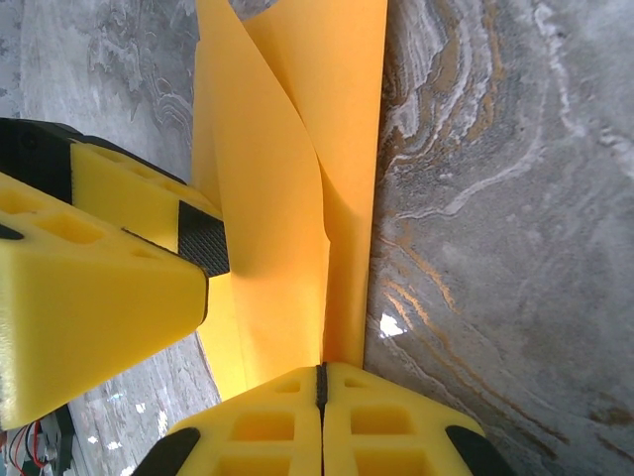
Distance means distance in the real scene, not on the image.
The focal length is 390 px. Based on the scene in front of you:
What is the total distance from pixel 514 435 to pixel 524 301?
2.4 cm

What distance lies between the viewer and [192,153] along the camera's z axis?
14.9 centimetres

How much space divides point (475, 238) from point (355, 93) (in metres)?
0.042

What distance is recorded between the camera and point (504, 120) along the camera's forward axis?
0.221ft

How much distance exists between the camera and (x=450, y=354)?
77 millimetres

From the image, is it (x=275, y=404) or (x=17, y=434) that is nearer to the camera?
(x=275, y=404)

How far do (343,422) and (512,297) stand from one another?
0.120 feet

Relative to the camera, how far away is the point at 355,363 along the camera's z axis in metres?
0.092

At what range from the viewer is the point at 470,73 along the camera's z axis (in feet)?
0.235

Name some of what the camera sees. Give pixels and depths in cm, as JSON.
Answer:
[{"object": "paper", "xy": [267, 198], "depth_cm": 10.9}]

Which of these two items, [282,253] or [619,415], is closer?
[619,415]

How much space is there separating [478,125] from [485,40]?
0.050ft

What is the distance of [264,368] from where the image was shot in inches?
4.58

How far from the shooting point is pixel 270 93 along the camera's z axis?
0.346 ft

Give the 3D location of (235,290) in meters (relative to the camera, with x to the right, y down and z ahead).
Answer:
(-0.026, 0.016, 0.122)

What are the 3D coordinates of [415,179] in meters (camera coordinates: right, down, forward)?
(0.020, -0.012, 0.081)

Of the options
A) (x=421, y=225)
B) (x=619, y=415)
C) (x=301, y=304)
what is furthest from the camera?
(x=301, y=304)

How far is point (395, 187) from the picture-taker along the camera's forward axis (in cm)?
8.4
